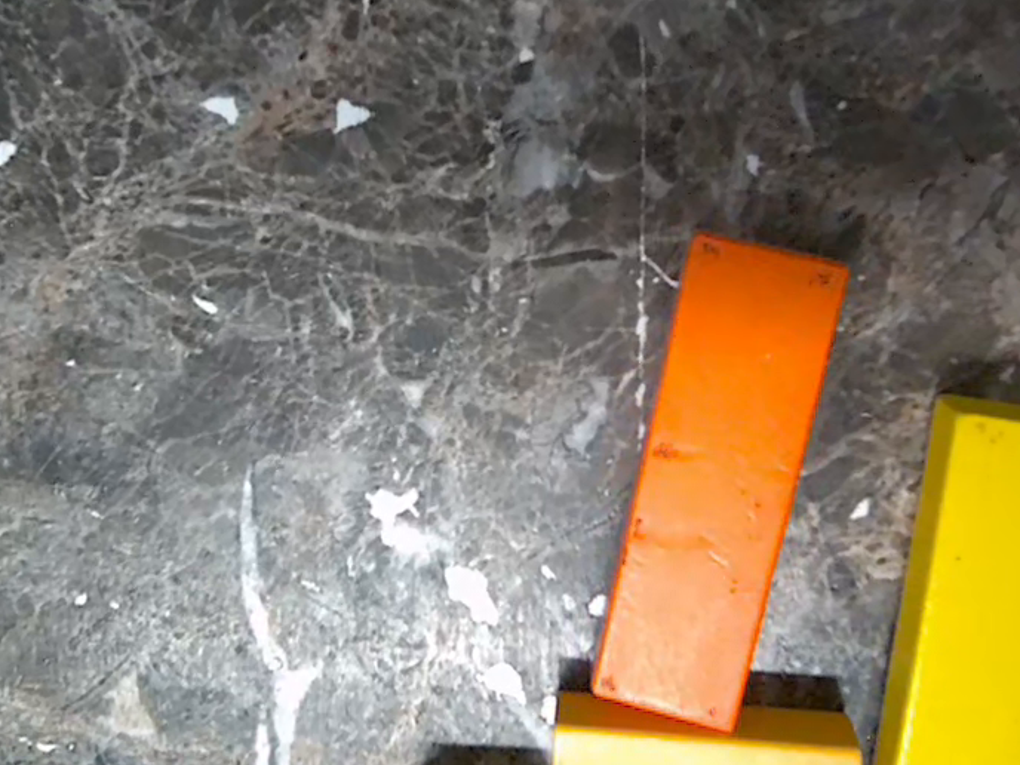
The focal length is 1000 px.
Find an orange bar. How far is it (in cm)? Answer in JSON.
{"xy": [759, 303], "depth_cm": 18.8}
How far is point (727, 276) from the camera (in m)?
0.188
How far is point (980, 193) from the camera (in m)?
0.193
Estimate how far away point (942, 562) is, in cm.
18.8
